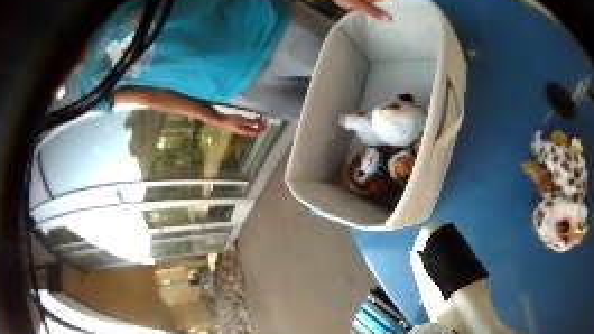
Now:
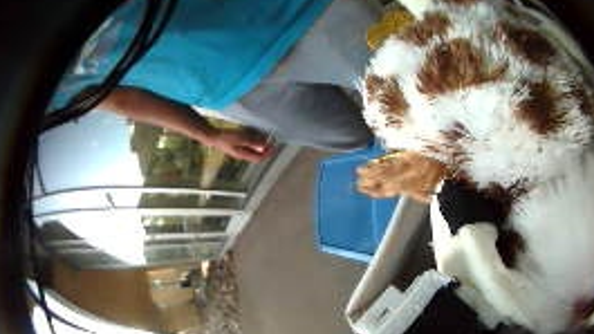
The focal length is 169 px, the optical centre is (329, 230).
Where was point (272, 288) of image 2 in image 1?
[276, 270]
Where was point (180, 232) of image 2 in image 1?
[186, 224]
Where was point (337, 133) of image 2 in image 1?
hidden
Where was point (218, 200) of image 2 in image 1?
[221, 190]
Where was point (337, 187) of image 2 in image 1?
hidden
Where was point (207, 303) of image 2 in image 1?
[215, 298]
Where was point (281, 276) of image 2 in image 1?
[284, 257]
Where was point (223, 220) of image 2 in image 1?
[227, 210]
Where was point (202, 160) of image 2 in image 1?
[203, 156]
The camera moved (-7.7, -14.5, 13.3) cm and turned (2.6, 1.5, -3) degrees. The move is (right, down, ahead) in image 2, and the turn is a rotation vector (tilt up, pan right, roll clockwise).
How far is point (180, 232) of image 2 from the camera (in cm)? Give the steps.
In image 1: (186, 224)
Lens distortion: too large to triangulate
Estimated depth: about 234.2 cm
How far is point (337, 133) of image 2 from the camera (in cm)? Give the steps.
In image 1: hidden, so can't triangulate
Estimated depth: about 43.9 cm
